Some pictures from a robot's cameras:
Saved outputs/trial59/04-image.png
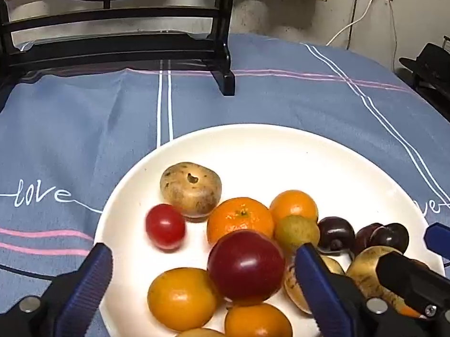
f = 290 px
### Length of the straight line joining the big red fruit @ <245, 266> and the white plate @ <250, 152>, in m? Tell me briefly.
My estimate is 0.150 metres.

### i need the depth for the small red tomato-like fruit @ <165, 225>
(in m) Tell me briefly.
Looks like 0.185 metres.

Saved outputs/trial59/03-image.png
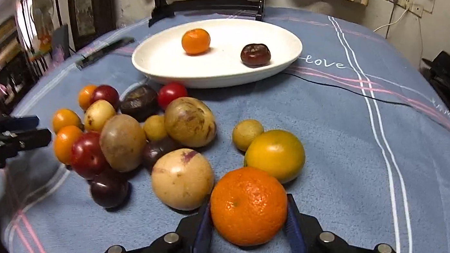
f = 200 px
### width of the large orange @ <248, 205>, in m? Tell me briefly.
It's about 0.040 metres across.

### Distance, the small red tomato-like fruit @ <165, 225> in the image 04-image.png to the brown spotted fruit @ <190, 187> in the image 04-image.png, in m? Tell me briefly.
About 0.035 metres.

